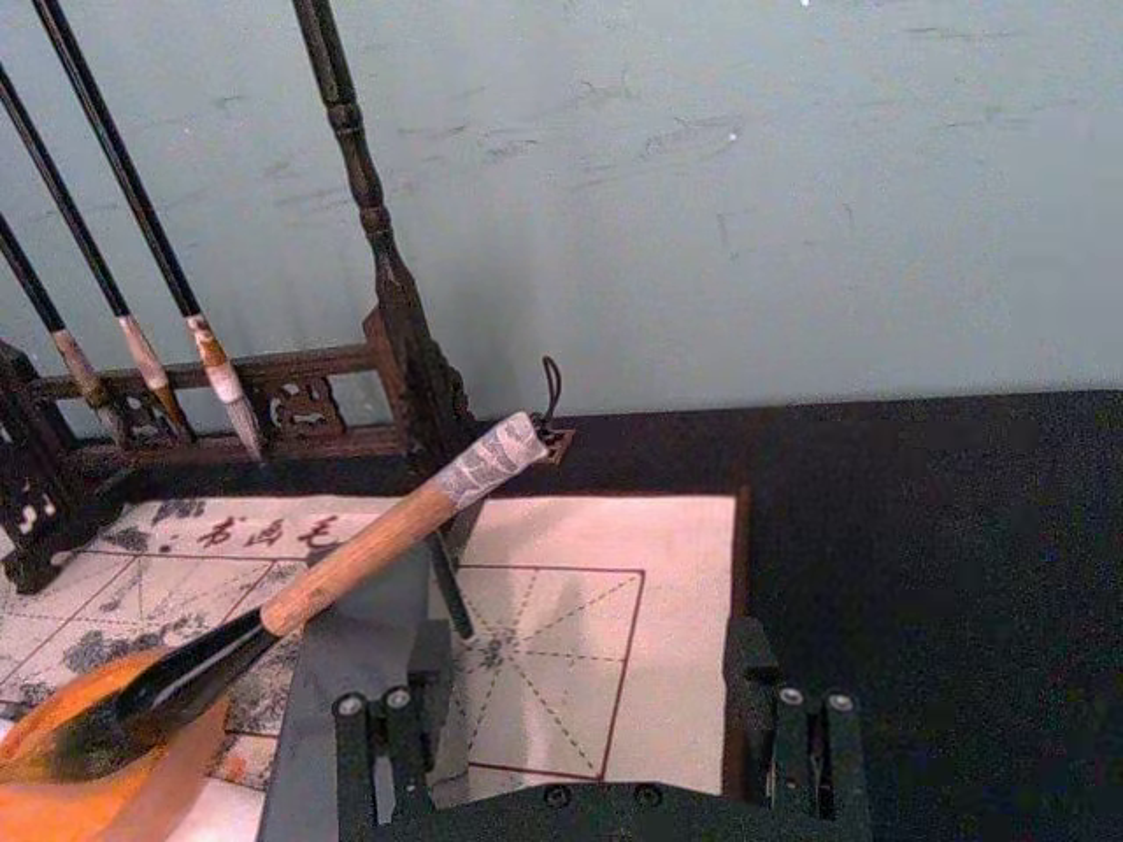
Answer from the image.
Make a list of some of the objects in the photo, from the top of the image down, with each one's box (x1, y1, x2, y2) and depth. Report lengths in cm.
1. black calligraphy brush: [33, 0, 261, 460], 32.5 cm
2. dark wooden brush rack: [0, 0, 479, 593], 39.9 cm
3. black calligraphy brush: [0, 214, 128, 447], 34.7 cm
4. wooden handle brush: [0, 412, 547, 784], 21.5 cm
5. orange bowl: [0, 649, 228, 842], 23.2 cm

